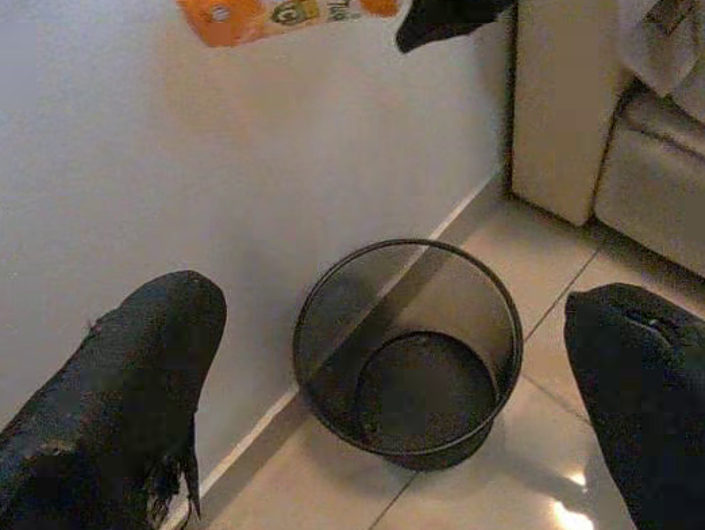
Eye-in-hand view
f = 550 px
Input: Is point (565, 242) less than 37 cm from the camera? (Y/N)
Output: N
